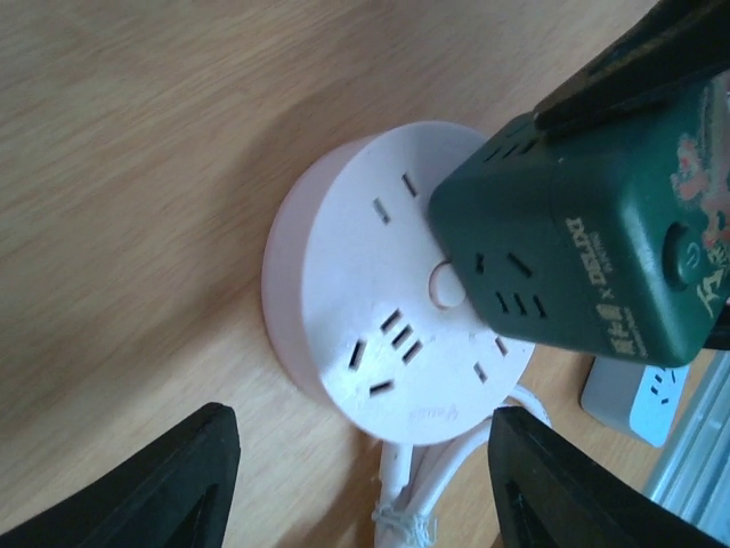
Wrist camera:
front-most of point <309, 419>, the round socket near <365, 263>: round socket near <365, 263>
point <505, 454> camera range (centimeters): 8.5
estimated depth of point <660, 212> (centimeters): 8.9
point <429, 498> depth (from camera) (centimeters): 15.0
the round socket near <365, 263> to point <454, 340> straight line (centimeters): 4.2
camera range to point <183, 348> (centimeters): 12.6
